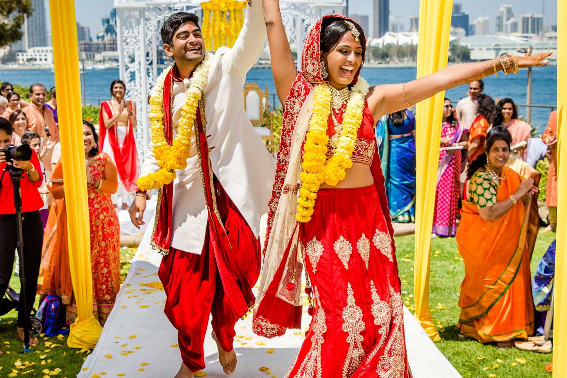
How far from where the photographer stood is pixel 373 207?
369cm

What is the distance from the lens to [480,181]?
18.7ft

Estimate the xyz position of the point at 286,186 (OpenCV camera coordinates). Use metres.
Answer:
(0.01, -0.01, 3.74)

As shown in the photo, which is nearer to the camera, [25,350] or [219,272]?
[219,272]

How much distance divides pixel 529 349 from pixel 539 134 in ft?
32.3

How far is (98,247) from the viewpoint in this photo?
6222 millimetres

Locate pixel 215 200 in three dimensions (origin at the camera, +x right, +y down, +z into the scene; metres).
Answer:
(-0.40, 0.07, 4.50)

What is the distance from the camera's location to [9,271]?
5.85 meters

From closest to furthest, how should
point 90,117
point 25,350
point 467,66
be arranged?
point 467,66, point 25,350, point 90,117

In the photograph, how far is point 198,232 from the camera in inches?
177

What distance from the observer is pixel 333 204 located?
3673 millimetres

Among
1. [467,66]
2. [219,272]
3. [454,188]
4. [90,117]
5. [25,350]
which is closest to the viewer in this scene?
[467,66]

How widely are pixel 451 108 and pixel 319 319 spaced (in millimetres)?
7433

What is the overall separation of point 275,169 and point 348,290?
111 cm

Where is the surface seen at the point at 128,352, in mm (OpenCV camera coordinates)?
(-1029, 1087, 5046)

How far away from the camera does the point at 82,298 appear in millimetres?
5663

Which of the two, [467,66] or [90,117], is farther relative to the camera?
[90,117]

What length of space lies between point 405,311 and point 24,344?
300 centimetres

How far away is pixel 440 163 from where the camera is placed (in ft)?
32.6

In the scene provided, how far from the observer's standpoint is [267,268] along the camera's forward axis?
3.83 meters

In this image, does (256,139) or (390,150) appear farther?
(390,150)

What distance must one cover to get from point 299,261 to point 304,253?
0.07 m

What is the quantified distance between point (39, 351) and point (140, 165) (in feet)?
24.0
